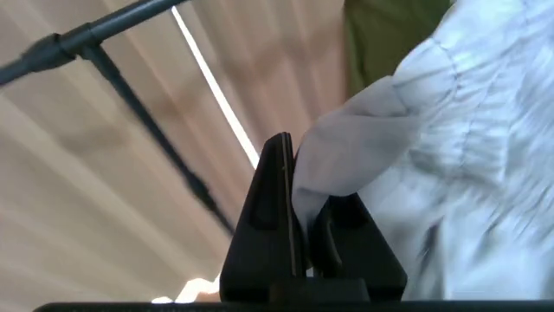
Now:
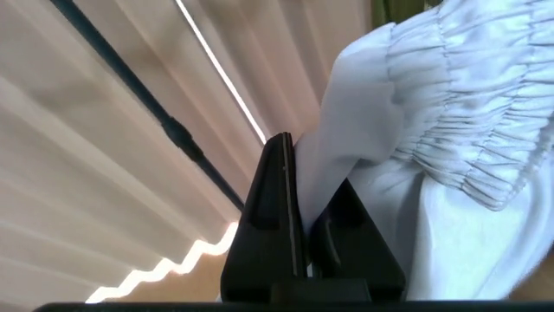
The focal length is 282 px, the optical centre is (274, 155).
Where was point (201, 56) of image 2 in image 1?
[215, 108]
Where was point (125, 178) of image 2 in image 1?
[131, 215]
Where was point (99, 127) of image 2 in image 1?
[113, 168]
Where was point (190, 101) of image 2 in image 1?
[201, 146]
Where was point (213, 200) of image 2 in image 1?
[212, 238]
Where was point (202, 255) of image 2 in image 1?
[200, 293]
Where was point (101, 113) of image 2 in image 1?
[117, 155]
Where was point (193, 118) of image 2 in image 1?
[202, 161]
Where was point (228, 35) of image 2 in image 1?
[243, 92]
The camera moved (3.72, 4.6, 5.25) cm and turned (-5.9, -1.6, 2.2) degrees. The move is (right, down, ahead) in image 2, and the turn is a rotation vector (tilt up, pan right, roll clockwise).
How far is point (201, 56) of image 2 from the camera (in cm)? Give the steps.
In image 1: (215, 108)
Lens distortion: small
Without the rotation = (215, 108) rotated by (5.9, 1.6, -2.2) degrees = (220, 80)
Shift in y = 80 - 56 = 24 px
Pixels from centre = 80 - 155 = -75 px
Depth = (focal length * move down - pixels from centre * move ahead) / shift = (282 * 4.6 - (-75) * 5.25) / 24 = (1297.2 - (-393.75)) / 24 = 1690.95 / 24 = 70.5 cm
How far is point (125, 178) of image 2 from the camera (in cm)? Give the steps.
In image 1: (131, 215)
Lens distortion: small
Without the rotation = (131, 215) rotated by (5.9, 1.6, -2.2) degrees = (145, 190)
Shift in x = 145 - 125 = 20 px
Pixels from centre = 145 - 274 = -129 px
Depth = (focal length * move right - pixels from centre * move ahead) / shift = (282 * 3.72 - (-129) * 5.25) / 20 = (1049.04 - (-677.25)) / 20 = 1726.29 / 20 = 86.3 cm
